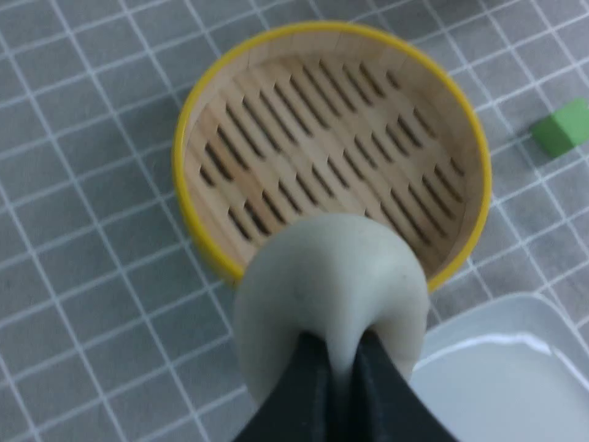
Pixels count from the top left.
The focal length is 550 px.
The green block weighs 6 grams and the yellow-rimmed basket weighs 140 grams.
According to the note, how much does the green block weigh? The green block weighs 6 grams.
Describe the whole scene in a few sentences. A round, yellow-rimmed basket with a slatted base sits on a grey surface marked with a grid of light lines. A pale, blurry, rounded object held by a dark gripper covers part of the basket's lower edge. A green block is at the right, and part of a smooth white object with a rounded corner shows at the lower right.
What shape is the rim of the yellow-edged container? The rim is round.
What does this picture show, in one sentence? It shows a dark gripper with a pale, rounded object in front of a yellow-rimmed basket on a grey, grid-lined surface.
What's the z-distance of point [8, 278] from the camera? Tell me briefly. About 38.5 centimetres.
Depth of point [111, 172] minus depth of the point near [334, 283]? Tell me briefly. About 30.8 centimetres further away.
